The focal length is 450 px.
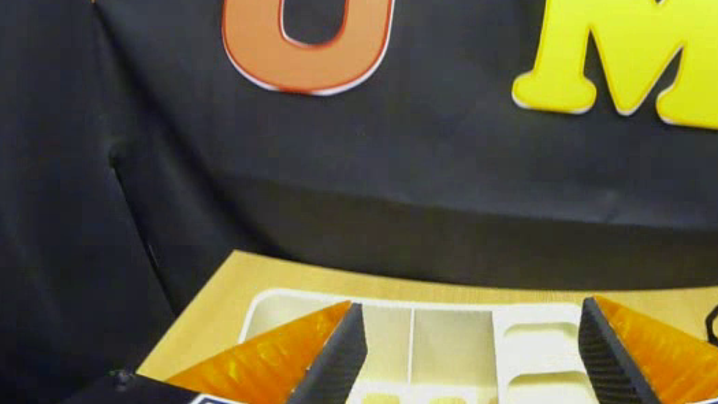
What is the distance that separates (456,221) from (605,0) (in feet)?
1.322

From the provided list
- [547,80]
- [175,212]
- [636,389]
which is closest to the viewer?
[636,389]

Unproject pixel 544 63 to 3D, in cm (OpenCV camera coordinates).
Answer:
(22.1, -18.8, 46.2)

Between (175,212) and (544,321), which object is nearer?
(544,321)

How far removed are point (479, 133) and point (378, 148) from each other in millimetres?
141

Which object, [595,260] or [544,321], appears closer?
[544,321]

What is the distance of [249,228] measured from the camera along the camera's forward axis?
76.1 cm

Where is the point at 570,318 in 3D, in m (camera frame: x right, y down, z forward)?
(0.192, 0.135, 0.367)

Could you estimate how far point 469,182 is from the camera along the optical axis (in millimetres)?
583

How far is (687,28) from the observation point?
1.237 feet

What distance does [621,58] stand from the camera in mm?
428

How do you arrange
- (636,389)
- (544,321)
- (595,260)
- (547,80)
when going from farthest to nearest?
(595,260) > (547,80) > (544,321) > (636,389)

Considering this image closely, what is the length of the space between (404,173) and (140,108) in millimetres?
464

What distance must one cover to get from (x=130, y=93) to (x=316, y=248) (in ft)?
1.418

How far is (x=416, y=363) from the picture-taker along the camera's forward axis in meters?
0.473

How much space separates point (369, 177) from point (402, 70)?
18.1 cm

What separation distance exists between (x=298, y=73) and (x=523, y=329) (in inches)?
17.73

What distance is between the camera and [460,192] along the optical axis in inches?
23.43

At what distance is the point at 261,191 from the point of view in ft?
2.270

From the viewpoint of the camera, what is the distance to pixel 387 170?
1.992ft

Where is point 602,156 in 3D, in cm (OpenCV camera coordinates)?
(32.4, -6.1, 51.1)

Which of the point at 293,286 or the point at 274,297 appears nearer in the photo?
the point at 274,297

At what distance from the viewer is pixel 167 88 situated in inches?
24.67
